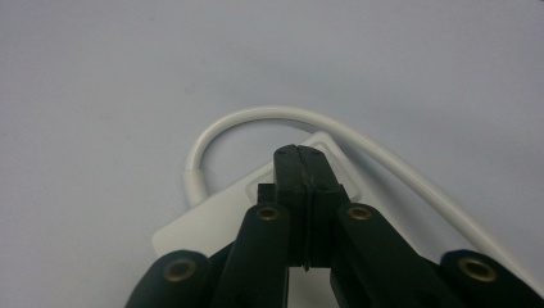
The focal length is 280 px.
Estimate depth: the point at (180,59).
about 16.8cm
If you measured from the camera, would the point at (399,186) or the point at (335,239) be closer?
the point at (335,239)
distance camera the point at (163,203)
about 13.8cm
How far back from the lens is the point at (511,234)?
about 11.9cm
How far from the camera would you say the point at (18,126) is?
about 16.2cm
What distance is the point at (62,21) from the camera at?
about 18.8cm
